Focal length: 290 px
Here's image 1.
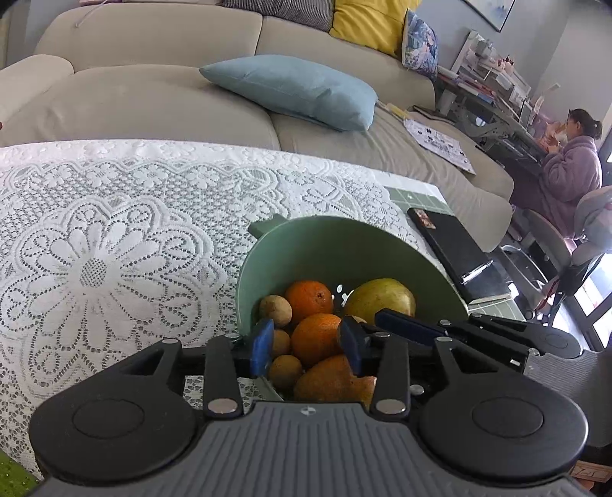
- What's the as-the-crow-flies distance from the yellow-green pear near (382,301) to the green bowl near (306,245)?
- About 0.080 metres.
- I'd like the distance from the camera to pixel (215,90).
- Looks like 0.612 metres.
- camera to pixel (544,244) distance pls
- Looks like 1.137 metres.
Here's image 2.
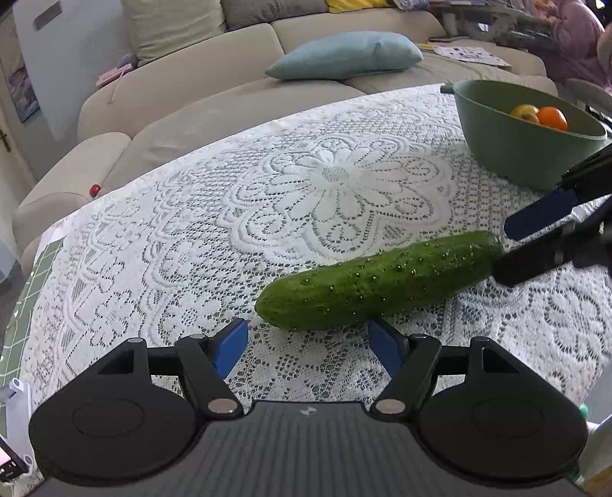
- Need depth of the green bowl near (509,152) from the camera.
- Approximately 0.204 metres.
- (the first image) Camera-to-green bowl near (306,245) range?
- Maybe 0.242 metres.
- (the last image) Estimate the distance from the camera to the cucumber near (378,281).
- The depth is 0.144 metres.
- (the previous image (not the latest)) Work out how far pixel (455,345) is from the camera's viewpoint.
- Depth: 0.091 metres.
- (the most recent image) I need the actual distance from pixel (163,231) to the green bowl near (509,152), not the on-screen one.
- They're about 0.373 metres apart.
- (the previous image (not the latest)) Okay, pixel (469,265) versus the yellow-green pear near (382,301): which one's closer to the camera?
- The yellow-green pear near (382,301) is closest.
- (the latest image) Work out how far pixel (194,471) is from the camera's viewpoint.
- Around 0.039 metres.
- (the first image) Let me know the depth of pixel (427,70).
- Roughly 1.151 metres.
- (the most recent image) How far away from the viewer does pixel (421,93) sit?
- 0.504 metres, roughly.
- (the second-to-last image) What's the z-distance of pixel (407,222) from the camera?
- 0.469 metres, roughly.
